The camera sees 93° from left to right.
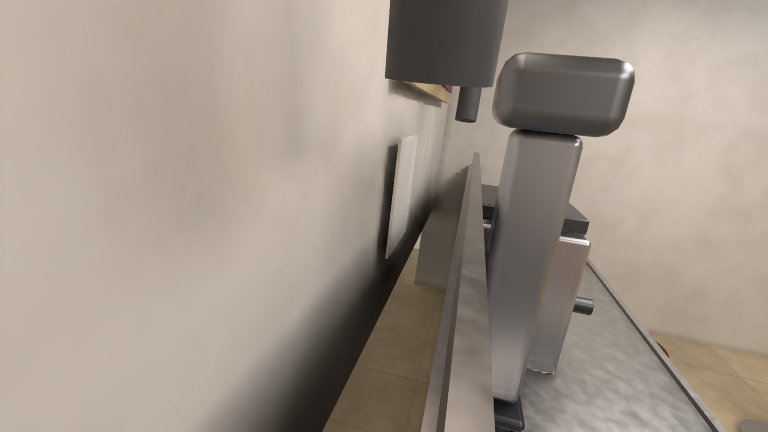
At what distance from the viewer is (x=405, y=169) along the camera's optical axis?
140.0 cm

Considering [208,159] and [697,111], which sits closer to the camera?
[208,159]

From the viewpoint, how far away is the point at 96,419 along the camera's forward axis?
32.4 cm

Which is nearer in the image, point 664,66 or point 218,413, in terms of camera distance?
point 218,413

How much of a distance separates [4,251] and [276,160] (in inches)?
13.47

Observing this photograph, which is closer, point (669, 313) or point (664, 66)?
point (664, 66)

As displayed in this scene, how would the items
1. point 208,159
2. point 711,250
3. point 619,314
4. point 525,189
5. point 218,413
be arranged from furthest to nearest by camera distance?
point 711,250 → point 619,314 → point 525,189 → point 218,413 → point 208,159

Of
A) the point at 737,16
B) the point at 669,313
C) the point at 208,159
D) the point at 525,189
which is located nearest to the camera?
the point at 208,159

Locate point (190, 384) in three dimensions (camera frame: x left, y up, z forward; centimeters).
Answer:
(23.6, -20.6, 44.3)

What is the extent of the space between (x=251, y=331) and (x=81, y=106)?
39.4 cm

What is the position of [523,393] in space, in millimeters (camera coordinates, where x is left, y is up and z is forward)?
(-490, -624, 1275)

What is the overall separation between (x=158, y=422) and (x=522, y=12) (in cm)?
356.8

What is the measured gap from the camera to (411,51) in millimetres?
375

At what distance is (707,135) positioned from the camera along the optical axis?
9.672 ft

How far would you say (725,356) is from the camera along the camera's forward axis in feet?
10.47

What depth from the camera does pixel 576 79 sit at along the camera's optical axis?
2.709 ft

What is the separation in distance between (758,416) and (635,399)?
7.234 feet

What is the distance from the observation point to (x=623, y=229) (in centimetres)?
327.5

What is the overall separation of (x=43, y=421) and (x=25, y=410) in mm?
21

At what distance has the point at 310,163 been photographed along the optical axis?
26.38 inches

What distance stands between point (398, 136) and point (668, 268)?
126.63 inches

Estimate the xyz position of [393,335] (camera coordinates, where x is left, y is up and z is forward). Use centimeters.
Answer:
(-7.8, -97.9, 297.3)

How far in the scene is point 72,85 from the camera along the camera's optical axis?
26.0 cm
